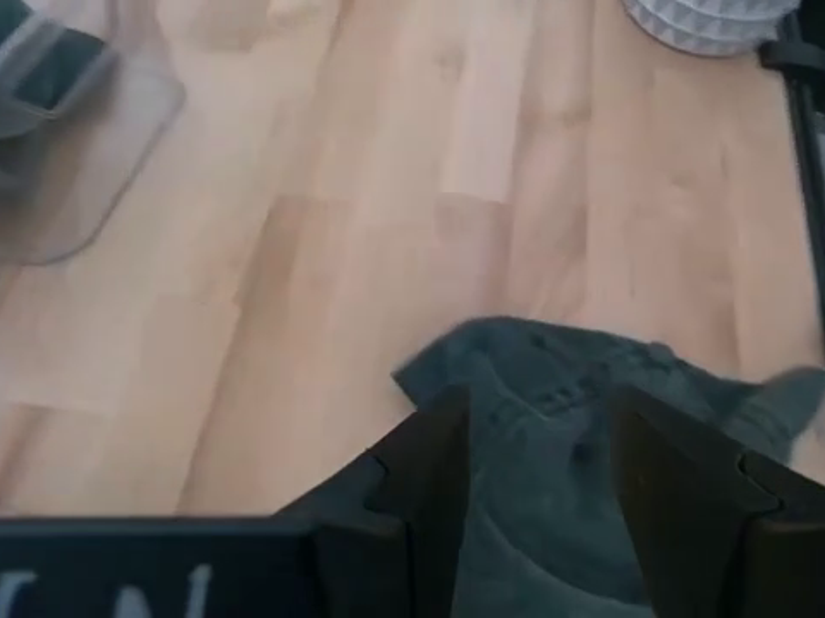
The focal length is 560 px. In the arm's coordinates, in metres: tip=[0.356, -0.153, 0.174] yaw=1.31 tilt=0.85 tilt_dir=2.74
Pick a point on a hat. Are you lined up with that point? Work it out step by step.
Hat: pixel (581, 430)
Where the gripper would land if lowered straight down: (455, 529)
Offset right in the image: about 0.051 m
Offset up in the image: about 0.037 m
Image right, in the arm's axes = (cos(yaw), sin(yaw)) = (cos(1.31), sin(1.31)) = (0.258, 0.966)
Image up, in the arm's axes = (-sin(yaw), cos(yaw)) = (-0.966, 0.258)
Move = offset right * image right + offset up * image up = 0.051 * (0.258, 0.966) + 0.037 * (-0.966, 0.258) = (-0.023, 0.059) m
Target = tip + move = (0.356, -0.153) + (-0.023, 0.059) = (0.333, -0.094) m
Distance to move = sqrt((-0.023)^2 + 0.059^2) = 0.063 m
Lined up (within 0.02 m)? 0.063 >= 0.02, so no
